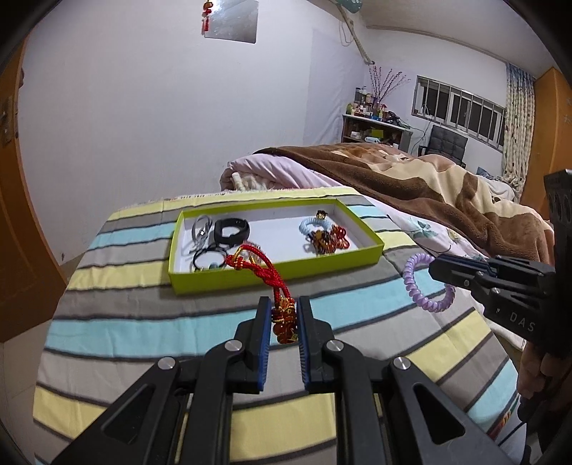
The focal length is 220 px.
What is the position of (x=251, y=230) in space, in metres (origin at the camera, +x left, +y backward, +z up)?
(0.050, -0.346, 0.024)

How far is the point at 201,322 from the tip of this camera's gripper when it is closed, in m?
0.120

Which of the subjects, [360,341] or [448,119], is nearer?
[360,341]

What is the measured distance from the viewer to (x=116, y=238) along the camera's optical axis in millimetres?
307

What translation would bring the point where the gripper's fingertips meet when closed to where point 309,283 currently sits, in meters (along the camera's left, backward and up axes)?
(-0.033, -0.132, -0.010)

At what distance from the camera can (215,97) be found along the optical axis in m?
1.074

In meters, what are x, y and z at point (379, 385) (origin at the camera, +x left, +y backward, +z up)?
(-0.034, -0.060, -0.048)

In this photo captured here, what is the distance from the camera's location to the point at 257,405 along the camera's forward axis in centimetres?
14.4

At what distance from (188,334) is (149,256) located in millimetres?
153

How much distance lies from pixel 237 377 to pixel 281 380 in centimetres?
12.5

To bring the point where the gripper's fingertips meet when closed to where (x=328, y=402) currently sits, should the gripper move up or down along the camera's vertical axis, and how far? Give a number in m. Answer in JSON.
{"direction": "down", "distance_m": 0.097}

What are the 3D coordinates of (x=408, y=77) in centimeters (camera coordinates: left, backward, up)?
(-144.7, -165.7, 194.7)

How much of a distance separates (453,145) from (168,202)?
8.288ft

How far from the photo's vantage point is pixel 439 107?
1.614 m

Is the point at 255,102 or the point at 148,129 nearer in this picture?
the point at 148,129

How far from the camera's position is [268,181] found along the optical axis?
2.253 ft

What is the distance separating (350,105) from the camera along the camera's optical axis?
6.707 feet

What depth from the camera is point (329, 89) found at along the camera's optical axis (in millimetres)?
1735

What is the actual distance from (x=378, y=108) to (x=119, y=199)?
106.04 inches

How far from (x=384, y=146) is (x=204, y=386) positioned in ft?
5.984

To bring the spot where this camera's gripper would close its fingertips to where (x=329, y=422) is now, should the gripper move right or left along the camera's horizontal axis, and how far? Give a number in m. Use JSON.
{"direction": "right", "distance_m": 0.038}

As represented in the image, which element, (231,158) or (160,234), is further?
(231,158)

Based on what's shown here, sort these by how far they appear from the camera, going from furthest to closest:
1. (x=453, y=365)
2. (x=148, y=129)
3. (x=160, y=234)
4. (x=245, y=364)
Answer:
(x=148, y=129) → (x=160, y=234) → (x=453, y=365) → (x=245, y=364)

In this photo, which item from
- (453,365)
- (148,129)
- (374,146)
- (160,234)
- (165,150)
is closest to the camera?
(453,365)

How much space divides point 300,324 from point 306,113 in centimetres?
200.8

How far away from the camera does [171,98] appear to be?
2.930 feet

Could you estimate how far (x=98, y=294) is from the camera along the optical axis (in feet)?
0.677
